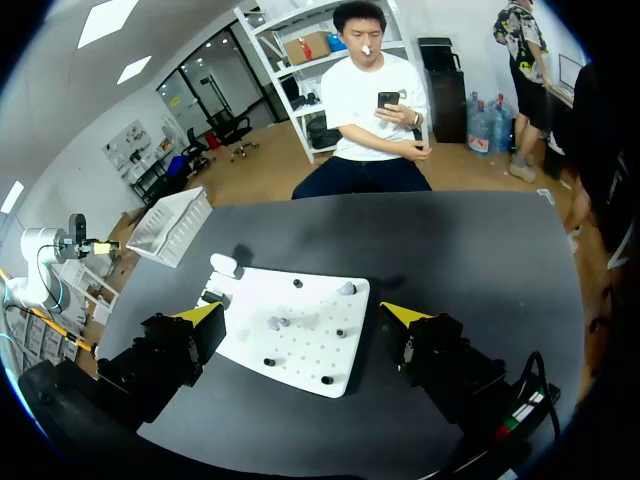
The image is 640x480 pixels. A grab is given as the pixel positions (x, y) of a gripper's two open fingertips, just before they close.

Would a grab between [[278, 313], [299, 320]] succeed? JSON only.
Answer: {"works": false, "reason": "slips"}

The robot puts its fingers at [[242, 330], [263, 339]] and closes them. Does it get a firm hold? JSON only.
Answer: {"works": false, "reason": "misses"}

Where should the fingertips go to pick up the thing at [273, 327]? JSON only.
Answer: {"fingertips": [[276, 313], [288, 341]]}

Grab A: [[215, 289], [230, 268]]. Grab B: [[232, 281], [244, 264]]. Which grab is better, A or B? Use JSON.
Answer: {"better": "B", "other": "finger_hits_object"}

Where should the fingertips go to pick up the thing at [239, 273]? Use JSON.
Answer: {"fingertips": [[221, 286], [238, 255]]}

